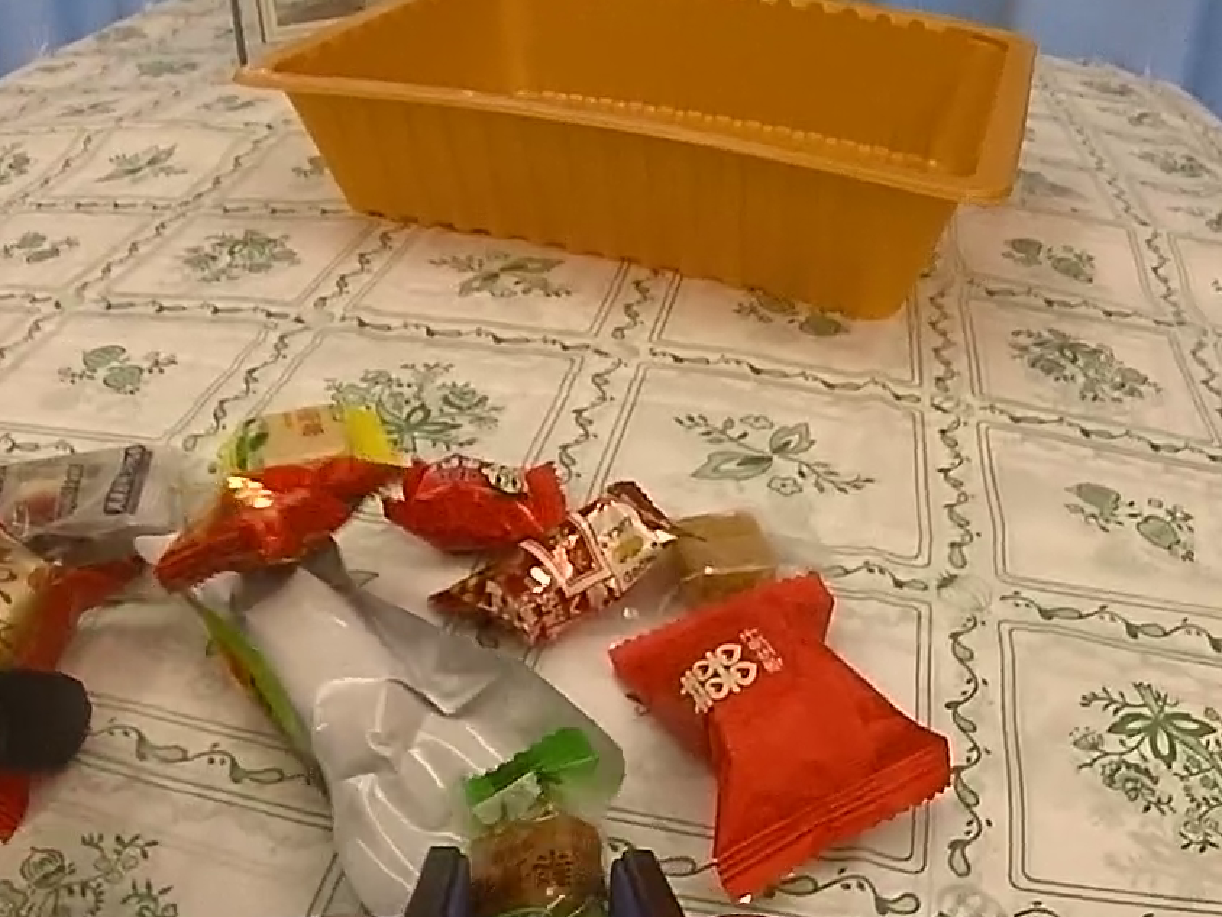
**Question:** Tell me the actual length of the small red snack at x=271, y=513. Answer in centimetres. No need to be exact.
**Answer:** 4 cm

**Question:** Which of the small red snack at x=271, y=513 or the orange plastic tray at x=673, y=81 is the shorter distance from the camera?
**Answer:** the small red snack

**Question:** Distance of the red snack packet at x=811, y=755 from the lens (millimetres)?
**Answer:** 179 mm

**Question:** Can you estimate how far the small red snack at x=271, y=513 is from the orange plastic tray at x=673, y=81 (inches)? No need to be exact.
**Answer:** 15 in

